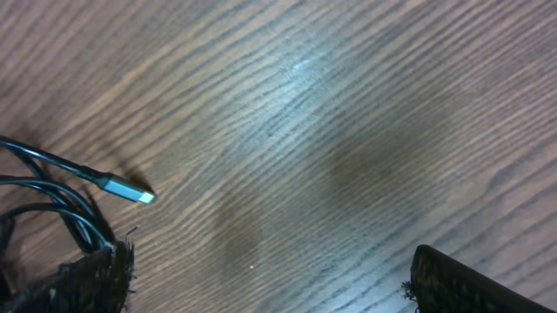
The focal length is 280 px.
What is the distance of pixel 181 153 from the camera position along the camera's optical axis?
0.17 metres

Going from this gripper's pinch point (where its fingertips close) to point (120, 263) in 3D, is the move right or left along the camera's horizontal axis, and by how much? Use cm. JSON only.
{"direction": "left", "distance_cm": 4.6}

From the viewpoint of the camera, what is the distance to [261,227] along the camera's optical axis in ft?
0.55

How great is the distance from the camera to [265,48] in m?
0.16

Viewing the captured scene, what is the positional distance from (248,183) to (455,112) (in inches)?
4.70

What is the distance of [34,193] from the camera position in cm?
19.3

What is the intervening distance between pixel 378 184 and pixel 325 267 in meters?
0.06

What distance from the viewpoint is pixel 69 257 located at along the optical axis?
0.19 m

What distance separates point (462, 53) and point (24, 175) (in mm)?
283

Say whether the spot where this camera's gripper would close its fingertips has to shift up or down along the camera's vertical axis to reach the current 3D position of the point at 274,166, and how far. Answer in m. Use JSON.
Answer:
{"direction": "up", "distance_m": 0.028}

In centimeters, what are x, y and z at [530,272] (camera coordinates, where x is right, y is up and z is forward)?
(13.4, -6.2, 14.7)

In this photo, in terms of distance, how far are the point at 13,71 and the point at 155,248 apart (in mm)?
153

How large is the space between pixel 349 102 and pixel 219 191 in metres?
0.09

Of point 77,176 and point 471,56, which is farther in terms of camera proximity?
point 77,176

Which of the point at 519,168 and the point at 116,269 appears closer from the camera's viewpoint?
the point at 116,269

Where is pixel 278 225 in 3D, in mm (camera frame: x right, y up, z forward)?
(2, -42, 167)

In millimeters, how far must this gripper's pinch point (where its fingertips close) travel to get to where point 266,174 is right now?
75

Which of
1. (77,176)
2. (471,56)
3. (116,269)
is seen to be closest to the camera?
(116,269)

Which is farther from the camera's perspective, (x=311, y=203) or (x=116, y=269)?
(x=311, y=203)

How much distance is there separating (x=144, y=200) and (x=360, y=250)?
0.440 feet

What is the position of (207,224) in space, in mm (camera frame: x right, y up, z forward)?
(-42, -43, 174)

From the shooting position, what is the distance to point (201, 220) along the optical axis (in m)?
0.17

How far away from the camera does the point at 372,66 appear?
6.00 inches

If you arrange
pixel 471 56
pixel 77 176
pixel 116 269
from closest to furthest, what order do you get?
pixel 116 269, pixel 471 56, pixel 77 176

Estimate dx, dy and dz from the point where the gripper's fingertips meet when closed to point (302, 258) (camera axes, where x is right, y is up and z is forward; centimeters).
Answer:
(1.6, -2.6, 7.1)

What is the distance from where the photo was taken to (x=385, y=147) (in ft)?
0.51

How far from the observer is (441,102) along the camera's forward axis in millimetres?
148
